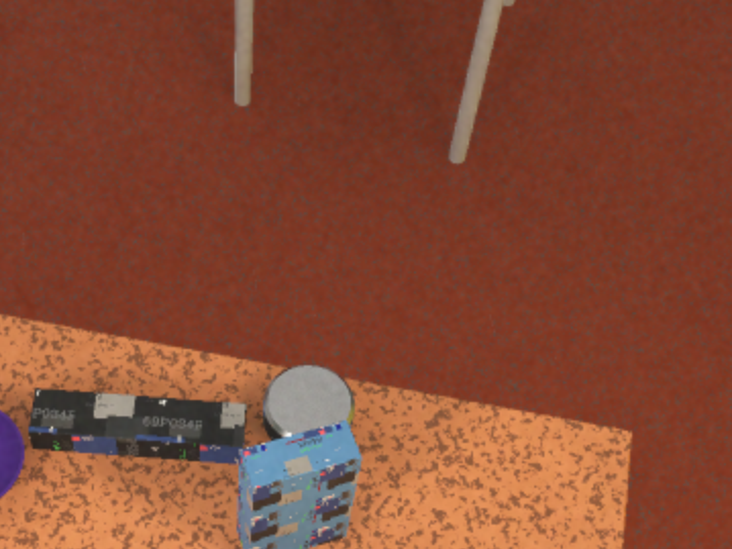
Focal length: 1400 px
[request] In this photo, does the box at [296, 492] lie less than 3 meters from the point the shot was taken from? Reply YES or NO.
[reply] YES
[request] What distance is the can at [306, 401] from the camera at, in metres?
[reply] 1.29 meters
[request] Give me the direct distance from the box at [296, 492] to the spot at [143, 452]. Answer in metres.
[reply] 0.20 meters
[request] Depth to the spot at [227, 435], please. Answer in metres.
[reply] 1.26 meters
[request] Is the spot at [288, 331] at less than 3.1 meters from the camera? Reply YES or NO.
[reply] YES
